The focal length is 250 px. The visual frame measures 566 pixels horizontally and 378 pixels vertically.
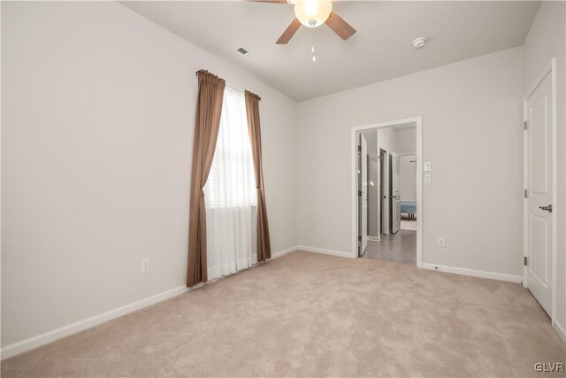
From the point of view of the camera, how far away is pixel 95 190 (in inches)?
82.2

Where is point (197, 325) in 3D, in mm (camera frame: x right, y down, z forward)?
(-697, 1113, 2047)

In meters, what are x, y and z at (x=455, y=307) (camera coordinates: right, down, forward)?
(1.59, 1.09, 2.31)

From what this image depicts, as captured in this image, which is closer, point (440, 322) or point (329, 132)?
point (440, 322)

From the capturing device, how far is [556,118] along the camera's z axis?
197 centimetres

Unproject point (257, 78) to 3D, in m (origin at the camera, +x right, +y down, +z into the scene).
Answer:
(-0.38, -1.66, 3.76)

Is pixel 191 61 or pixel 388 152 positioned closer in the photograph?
pixel 191 61

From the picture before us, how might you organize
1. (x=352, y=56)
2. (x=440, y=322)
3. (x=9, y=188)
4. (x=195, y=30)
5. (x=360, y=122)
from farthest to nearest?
(x=360, y=122)
(x=352, y=56)
(x=195, y=30)
(x=440, y=322)
(x=9, y=188)

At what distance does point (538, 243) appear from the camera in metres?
2.40

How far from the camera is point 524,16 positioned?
2.39 metres

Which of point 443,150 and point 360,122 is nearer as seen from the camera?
point 443,150

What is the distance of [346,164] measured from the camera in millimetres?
4176

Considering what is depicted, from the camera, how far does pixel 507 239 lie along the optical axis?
9.74 ft

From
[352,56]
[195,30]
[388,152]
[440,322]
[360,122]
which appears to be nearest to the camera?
[440,322]

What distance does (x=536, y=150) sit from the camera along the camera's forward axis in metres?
2.45

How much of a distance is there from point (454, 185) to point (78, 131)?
4095mm

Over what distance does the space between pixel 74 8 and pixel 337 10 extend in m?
2.18

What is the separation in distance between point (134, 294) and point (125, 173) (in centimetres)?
113

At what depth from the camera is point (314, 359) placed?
161 centimetres

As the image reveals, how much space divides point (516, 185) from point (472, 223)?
63cm

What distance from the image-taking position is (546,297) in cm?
217

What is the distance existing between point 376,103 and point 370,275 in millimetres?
2548

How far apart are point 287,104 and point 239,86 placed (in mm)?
1258
